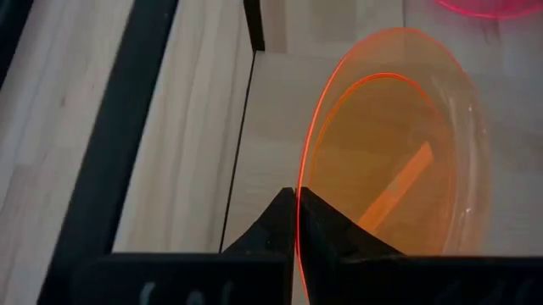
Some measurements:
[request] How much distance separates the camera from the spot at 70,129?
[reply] ~24.6 centimetres
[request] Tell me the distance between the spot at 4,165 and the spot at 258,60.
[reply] ~24.3 centimetres
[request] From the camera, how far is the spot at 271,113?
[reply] ~23.3 centimetres
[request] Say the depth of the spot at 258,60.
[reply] ~25.1 centimetres
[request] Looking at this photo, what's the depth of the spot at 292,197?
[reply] ~9.4 centimetres
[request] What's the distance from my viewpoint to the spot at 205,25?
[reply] ~26.8 centimetres
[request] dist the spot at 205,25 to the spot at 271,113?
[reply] ~11.9 centimetres
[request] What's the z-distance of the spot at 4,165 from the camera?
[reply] ~23.9 centimetres
